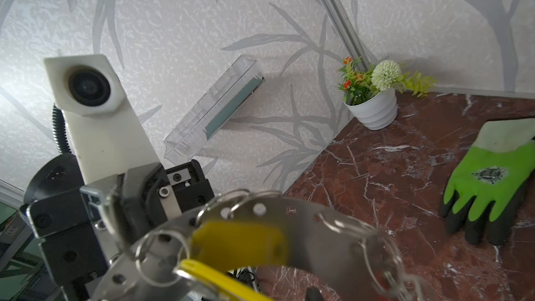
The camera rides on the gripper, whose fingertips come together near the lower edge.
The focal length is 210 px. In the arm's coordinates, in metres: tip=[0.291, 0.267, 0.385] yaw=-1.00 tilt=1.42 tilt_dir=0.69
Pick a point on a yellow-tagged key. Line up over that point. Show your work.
Yellow-tagged key: at (231, 289)
Spot straight below the gripper: below the image
Error right in the image ≈ 0.009 m
Error up in the image ≈ -0.010 m (as if seen from straight overhead; perspective puts the point's pixel above the landing spot)
Image right, in the arm's axes = (cos(yaw), sin(yaw)) = (cos(-1.00), sin(-1.00)) = (0.540, -0.841)
Image up, in the arm's axes = (-sin(yaw), cos(yaw)) = (0.841, 0.540)
Move = error right · image right + error up · image up = 0.009 · (0.540, -0.841) + (-0.010) · (0.841, 0.540) = (-0.004, -0.013) m
Goal = tip + move = (0.291, 0.267) + (-0.004, -0.013) = (0.287, 0.254) m
Length of the move = √((-0.004)² + (-0.013)²) = 0.014 m
Lined up before the move (within 0.02 m)? 0.014 < 0.02, so yes
